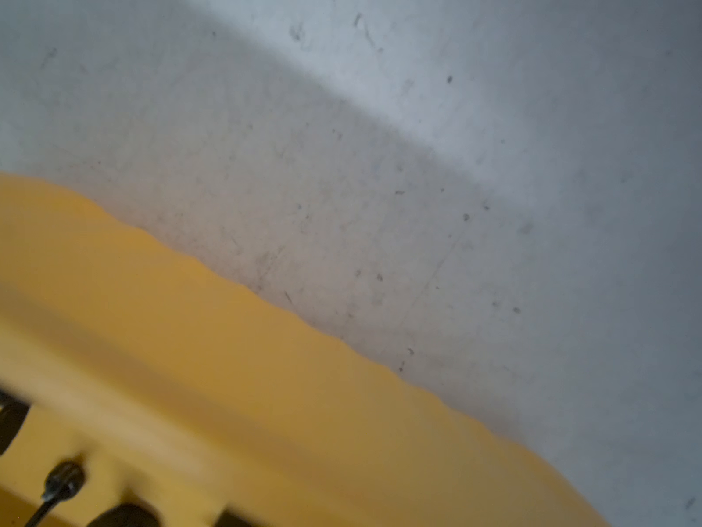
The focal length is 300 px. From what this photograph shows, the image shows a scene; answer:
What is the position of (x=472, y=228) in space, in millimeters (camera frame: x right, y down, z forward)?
(34, -9, 88)

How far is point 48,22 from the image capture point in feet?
0.229

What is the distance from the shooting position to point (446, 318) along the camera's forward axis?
0.093 m

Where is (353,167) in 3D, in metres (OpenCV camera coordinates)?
(0.000, -0.025, 0.083)

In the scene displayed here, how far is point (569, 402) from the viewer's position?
0.333ft

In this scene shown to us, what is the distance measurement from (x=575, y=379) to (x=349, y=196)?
8.8 cm

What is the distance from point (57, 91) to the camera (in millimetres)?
73

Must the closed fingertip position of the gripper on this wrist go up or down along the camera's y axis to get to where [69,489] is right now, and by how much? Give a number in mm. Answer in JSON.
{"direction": "down", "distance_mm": 22}

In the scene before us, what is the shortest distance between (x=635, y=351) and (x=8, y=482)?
0.216 m

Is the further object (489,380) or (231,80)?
(489,380)

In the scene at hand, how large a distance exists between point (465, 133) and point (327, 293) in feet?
0.183

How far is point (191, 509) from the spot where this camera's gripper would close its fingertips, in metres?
0.055

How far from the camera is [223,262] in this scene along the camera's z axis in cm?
8.5

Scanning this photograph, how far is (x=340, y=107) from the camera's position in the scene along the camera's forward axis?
0.079 meters

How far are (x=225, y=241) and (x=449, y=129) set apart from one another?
0.227 ft

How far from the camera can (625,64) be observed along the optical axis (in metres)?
0.083

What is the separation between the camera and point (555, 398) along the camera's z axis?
0.332 ft

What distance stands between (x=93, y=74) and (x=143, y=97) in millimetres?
15

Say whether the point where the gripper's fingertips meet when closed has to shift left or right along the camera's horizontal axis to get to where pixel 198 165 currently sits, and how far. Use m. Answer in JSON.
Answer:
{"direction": "left", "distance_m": 0.033}

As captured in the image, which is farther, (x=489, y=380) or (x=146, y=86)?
(x=489, y=380)

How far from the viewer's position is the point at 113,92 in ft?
0.243

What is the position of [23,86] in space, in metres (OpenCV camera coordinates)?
(-0.091, -0.046, 0.072)

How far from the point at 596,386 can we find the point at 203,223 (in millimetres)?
129

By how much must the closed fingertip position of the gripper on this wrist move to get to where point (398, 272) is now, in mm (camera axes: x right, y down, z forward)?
(24, -48, -5)
